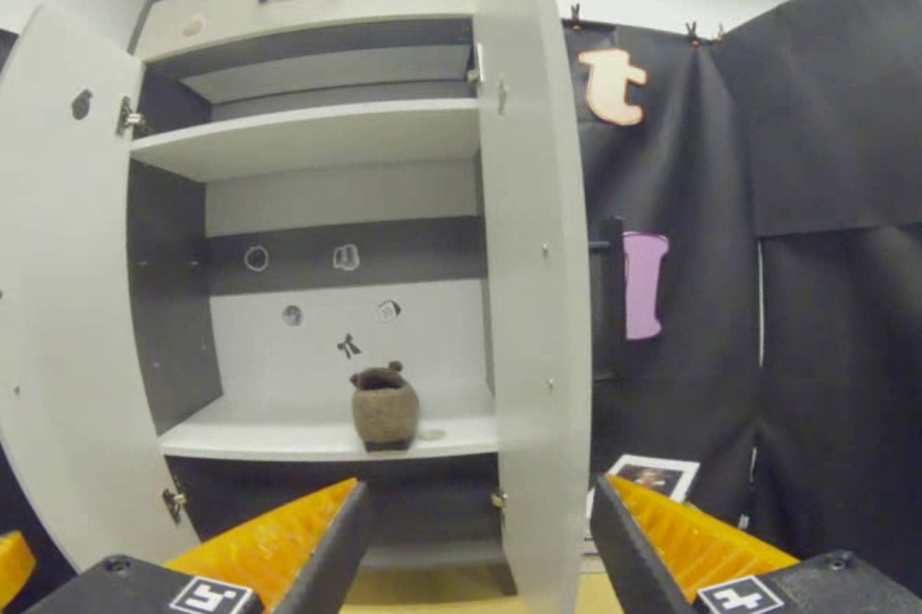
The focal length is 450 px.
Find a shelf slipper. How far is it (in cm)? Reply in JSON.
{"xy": [385, 408], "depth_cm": 50.6}
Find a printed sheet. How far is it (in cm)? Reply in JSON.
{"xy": [655, 477], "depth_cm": 76.6}
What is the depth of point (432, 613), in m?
0.540
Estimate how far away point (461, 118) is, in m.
0.534
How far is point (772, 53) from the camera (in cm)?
85.9
